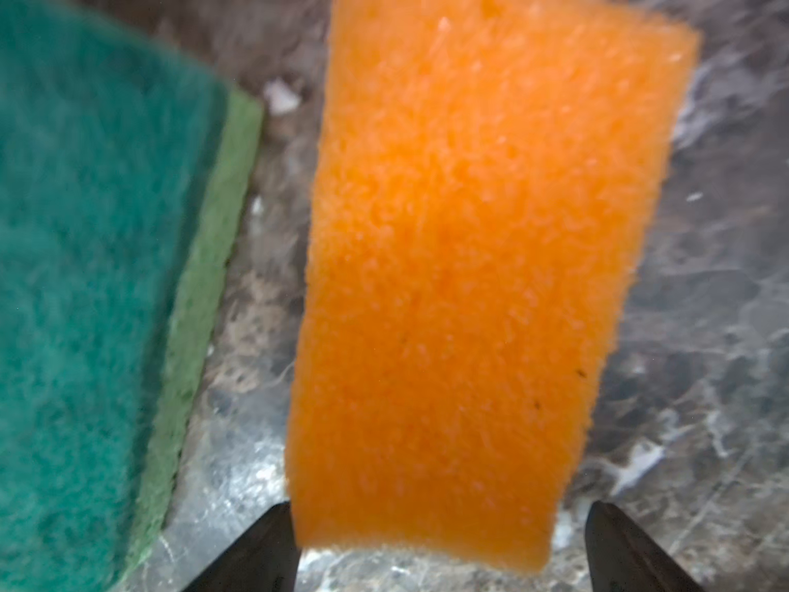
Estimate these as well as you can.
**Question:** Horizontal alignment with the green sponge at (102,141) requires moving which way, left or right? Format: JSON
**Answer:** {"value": "left"}

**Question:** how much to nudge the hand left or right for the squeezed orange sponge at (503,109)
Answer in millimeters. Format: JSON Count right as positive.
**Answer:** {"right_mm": 16}

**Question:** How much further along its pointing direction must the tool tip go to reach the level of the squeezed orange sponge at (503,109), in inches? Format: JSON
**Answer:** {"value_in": 1.2}

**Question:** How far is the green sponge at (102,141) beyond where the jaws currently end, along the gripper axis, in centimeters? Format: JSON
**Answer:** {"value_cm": 0.9}

